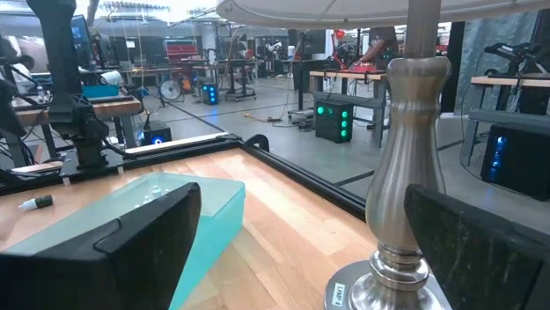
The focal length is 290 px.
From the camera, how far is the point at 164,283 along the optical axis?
0.082 meters

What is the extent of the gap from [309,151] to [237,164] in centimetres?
284.8

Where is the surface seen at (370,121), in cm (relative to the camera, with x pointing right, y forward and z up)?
(141.2, 423.4, 49.0)

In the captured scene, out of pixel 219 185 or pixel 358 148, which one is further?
pixel 358 148

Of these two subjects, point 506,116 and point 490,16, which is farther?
point 506,116

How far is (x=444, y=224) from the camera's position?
3.25 inches

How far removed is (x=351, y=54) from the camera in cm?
397.8

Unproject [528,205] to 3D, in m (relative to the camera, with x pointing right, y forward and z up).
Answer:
(2.006, 2.225, -0.400)

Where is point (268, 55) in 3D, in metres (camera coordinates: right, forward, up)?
(-0.118, 5.509, 1.925)

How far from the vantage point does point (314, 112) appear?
4059 millimetres

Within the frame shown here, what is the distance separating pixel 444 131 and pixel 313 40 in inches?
93.97

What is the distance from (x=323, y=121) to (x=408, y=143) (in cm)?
383.8

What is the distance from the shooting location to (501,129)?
246.6cm

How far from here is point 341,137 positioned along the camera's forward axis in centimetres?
381.5

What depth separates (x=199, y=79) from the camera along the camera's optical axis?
5.255 metres

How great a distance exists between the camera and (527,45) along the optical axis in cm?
271.2

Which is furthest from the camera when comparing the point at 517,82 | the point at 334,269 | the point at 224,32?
the point at 224,32

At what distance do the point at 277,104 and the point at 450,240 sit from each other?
5.438 meters

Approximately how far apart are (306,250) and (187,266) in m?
0.161

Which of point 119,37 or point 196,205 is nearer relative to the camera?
point 196,205

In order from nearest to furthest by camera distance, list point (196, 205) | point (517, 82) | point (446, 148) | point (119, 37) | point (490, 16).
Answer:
point (196, 205) → point (490, 16) → point (517, 82) → point (446, 148) → point (119, 37)

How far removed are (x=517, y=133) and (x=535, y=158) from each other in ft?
0.784

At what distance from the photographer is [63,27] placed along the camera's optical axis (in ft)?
1.872
